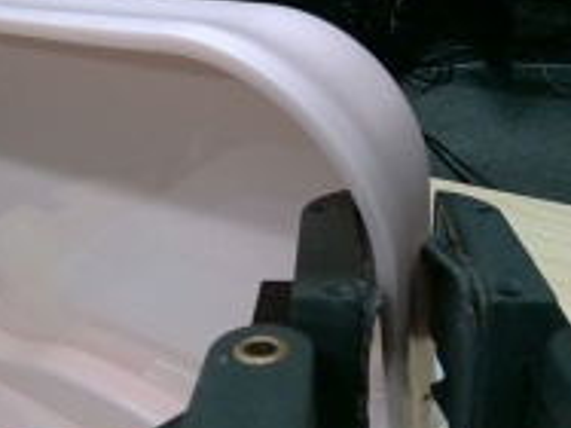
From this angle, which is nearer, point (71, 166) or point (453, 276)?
point (453, 276)

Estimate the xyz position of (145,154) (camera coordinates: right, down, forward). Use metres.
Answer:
(-0.032, -0.014, 0.155)

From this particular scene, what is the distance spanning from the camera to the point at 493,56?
165.4 centimetres

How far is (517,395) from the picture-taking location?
0.243 ft

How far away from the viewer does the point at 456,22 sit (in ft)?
6.008

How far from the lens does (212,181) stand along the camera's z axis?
5.72 inches

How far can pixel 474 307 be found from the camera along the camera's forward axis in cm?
7.6

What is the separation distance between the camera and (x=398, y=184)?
0.291ft

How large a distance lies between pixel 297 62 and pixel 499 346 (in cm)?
4.3

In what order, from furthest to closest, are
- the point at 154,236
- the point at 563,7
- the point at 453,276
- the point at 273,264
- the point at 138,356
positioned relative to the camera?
1. the point at 563,7
2. the point at 138,356
3. the point at 154,236
4. the point at 273,264
5. the point at 453,276

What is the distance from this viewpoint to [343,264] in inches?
3.19

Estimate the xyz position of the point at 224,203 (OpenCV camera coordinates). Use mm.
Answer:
(-13, -2, 148)

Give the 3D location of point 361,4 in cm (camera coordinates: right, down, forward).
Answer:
(21.9, -59.3, 186.1)

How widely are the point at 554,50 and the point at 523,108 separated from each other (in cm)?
32.5

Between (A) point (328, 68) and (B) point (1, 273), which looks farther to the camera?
(B) point (1, 273)

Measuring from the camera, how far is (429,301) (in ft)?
0.302

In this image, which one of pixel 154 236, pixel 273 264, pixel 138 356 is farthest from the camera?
pixel 138 356

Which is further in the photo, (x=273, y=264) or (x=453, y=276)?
(x=273, y=264)

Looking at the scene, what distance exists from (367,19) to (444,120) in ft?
1.249

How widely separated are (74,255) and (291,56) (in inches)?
5.10

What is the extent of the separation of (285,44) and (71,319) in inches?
5.98

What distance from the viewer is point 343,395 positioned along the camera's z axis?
0.250ft
